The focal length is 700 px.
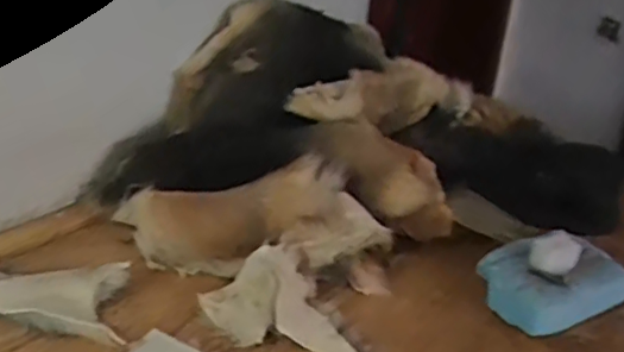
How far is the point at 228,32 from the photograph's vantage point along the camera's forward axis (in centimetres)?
105.8

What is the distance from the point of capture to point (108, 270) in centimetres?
76.5

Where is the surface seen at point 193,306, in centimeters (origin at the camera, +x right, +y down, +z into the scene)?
(-13.3, 14.6, 78.6)

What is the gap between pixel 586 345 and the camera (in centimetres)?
74.2

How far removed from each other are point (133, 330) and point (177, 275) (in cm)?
10.6

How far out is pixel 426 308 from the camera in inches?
30.88

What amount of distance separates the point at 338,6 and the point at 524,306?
0.80m

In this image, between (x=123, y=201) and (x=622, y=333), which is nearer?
(x=622, y=333)

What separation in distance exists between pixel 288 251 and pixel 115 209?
10.48 inches

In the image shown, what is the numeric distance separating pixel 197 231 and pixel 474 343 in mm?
350

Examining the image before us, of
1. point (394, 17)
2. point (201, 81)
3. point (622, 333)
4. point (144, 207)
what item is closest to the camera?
point (622, 333)

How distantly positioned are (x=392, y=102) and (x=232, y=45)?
0.26 metres

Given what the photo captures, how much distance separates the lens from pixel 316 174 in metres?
0.86

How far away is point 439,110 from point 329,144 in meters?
0.18

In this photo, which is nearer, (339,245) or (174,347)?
(174,347)

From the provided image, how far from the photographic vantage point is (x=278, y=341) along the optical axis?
0.72 metres

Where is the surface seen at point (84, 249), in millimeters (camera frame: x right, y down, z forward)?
(-280, 91, 874)

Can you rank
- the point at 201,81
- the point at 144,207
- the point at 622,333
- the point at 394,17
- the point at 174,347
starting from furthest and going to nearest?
the point at 394,17, the point at 201,81, the point at 144,207, the point at 622,333, the point at 174,347

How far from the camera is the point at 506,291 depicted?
78.2 centimetres

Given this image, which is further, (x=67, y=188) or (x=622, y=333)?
(x=67, y=188)

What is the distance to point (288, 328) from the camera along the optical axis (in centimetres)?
72.5

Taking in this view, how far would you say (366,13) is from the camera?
4.622 ft

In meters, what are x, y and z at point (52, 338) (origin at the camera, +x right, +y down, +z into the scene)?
(-0.261, 0.164, 0.714)
